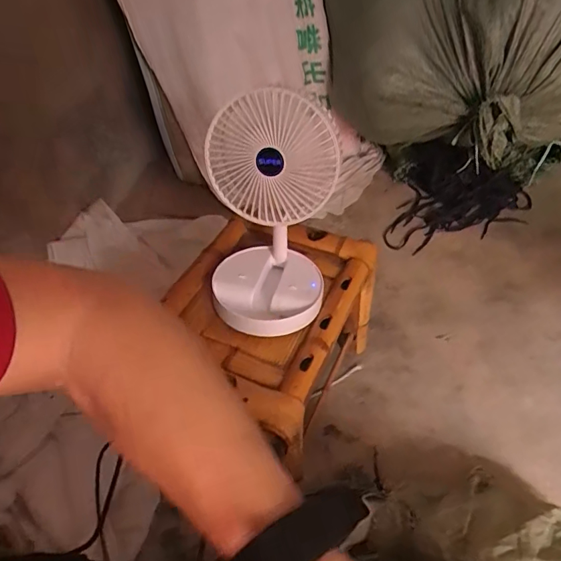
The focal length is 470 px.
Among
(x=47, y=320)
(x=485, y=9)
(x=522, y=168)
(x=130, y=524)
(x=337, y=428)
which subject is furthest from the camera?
(x=522, y=168)

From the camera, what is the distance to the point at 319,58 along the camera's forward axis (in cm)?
118.4

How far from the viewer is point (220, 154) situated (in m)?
0.568

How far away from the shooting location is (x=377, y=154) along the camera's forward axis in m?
1.455

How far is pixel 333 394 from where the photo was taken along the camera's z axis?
34.48 inches

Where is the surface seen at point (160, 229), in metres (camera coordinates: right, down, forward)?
(-0.312, -0.133, 1.215)

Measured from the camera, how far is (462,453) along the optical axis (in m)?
0.785

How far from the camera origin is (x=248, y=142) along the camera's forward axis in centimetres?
54.8

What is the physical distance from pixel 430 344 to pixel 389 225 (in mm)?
381

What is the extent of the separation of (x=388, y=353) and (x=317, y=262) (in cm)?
29.6

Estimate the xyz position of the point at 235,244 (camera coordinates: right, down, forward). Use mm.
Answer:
(-78, -63, 807)

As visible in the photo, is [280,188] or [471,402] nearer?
[280,188]

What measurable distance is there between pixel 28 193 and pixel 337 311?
77.3cm

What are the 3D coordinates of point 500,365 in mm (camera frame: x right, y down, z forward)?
(429, 166, 912)

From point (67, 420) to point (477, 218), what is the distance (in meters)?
1.066

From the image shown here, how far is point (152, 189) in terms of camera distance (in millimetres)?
1271

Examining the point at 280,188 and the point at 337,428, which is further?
the point at 337,428

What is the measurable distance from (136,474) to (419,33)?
3.430 feet

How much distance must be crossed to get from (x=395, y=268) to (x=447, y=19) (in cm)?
53.6

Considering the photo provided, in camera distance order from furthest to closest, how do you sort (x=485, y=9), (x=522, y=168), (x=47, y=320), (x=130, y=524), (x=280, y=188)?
(x=522, y=168) > (x=485, y=9) > (x=130, y=524) > (x=280, y=188) > (x=47, y=320)

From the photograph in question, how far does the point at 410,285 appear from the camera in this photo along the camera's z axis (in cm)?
106.2

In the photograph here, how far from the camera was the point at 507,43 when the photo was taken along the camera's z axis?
0.921 meters
